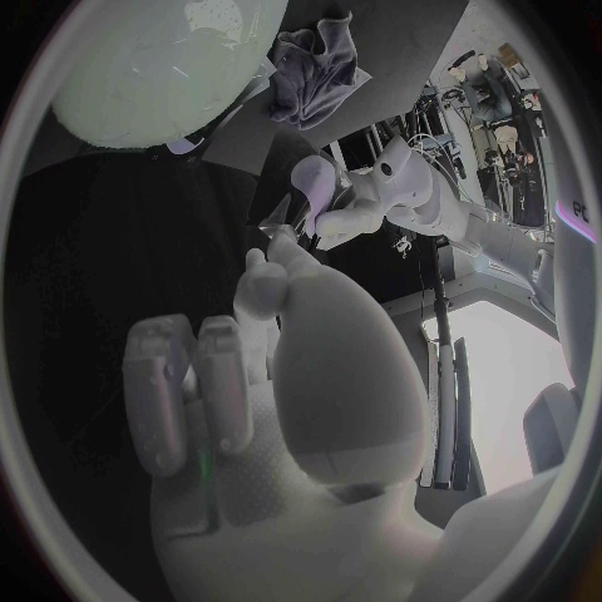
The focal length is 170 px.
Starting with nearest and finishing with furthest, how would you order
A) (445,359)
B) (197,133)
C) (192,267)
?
(197,133) → (445,359) → (192,267)

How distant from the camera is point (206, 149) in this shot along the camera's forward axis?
28.7 cm

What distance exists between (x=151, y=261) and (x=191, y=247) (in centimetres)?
18.4

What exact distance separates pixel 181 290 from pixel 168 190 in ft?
1.07

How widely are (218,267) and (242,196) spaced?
47.9 centimetres

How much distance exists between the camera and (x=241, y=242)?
0.89 metres

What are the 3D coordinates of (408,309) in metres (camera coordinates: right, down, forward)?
(1.704, 0.104, 2.264)

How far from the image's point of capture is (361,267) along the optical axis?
2669 mm

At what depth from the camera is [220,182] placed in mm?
777

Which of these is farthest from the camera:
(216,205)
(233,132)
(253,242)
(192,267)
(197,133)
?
(253,242)

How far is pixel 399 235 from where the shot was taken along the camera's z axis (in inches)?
74.71

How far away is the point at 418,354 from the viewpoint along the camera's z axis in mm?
1602

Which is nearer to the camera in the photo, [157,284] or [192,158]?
[192,158]

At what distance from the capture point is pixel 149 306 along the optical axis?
40.4 cm

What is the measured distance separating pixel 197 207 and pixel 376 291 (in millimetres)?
2763

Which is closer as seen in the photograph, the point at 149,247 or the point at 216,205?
the point at 149,247

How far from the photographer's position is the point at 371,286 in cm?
271.2

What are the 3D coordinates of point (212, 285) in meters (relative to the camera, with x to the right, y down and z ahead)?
(-0.359, -0.053, 0.664)

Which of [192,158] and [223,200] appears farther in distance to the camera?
[223,200]

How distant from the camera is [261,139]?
355mm

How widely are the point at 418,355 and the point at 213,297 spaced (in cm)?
202.2

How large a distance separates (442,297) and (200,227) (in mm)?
1004

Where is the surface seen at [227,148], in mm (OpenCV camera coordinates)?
(-168, -295, 325)
